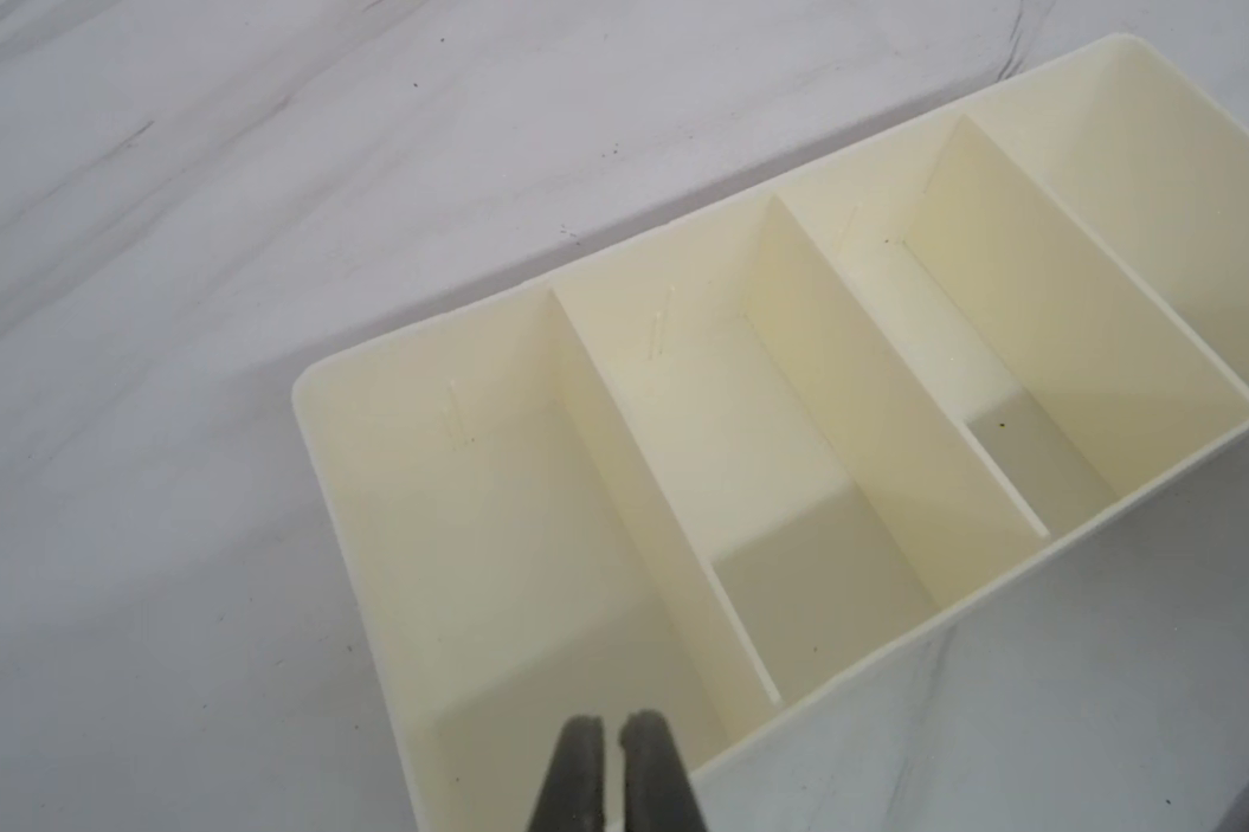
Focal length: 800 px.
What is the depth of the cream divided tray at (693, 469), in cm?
24.1
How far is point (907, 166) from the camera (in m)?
0.263
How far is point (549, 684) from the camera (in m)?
0.222
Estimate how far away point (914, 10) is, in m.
0.384
